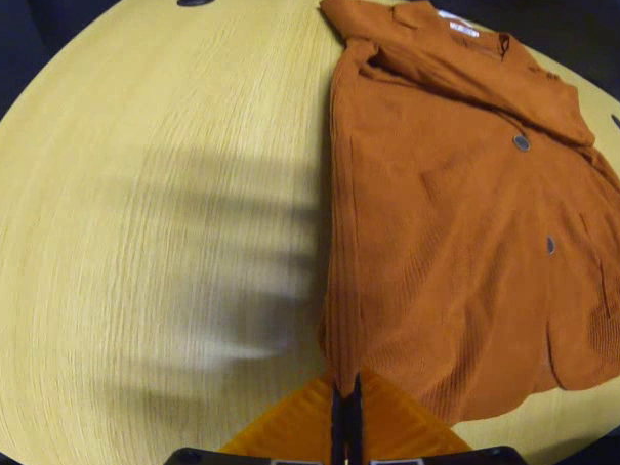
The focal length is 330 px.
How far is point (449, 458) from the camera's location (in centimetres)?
6.4

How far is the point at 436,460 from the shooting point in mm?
64

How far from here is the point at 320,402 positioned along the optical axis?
11.4cm

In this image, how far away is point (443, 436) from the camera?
8.1cm

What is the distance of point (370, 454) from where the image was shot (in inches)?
3.02

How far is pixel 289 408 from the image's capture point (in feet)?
0.359

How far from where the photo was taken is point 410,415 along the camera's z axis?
9.9 centimetres
